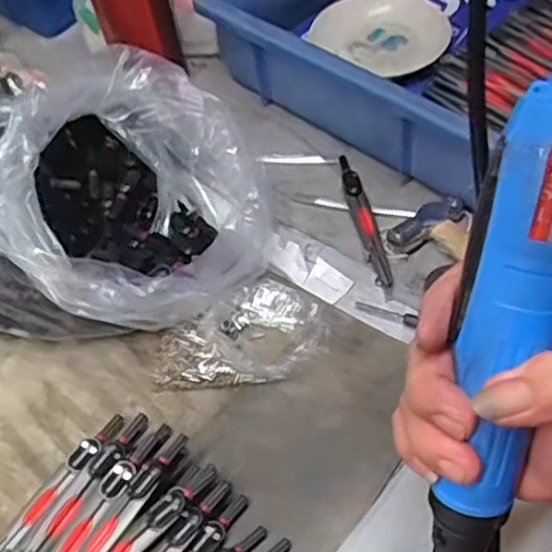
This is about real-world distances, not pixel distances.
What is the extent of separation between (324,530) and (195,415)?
0.368 feet

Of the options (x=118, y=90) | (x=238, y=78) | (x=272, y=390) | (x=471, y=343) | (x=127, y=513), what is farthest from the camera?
(x=238, y=78)

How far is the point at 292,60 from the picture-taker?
0.54m

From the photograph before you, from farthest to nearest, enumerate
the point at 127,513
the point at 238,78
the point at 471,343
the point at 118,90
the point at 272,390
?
the point at 238,78 > the point at 118,90 > the point at 272,390 > the point at 127,513 > the point at 471,343

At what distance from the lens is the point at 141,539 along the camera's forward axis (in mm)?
347

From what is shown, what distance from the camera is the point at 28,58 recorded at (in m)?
0.70

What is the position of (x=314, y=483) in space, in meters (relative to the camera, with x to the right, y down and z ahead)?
(0.023, 0.122, 0.384)

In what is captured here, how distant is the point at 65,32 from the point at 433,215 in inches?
16.16

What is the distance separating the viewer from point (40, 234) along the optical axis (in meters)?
0.41

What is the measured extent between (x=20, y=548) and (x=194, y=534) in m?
0.10

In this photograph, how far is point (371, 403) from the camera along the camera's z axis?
16.31 inches

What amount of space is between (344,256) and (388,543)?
219 millimetres

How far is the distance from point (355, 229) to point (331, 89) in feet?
0.35

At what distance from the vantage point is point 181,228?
0.52 m

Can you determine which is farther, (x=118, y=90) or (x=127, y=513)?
(x=118, y=90)

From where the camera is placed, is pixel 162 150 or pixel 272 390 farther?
pixel 162 150

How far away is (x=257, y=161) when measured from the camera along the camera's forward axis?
565 millimetres

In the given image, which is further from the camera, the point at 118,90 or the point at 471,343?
the point at 118,90

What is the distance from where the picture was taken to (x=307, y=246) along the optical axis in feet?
1.67

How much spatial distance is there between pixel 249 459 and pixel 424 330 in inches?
7.46

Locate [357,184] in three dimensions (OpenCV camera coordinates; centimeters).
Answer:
(6.3, -6.7, 53.0)

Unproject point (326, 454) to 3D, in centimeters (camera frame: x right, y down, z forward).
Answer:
(3.0, 10.8, 39.6)

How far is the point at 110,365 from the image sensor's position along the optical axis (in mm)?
459
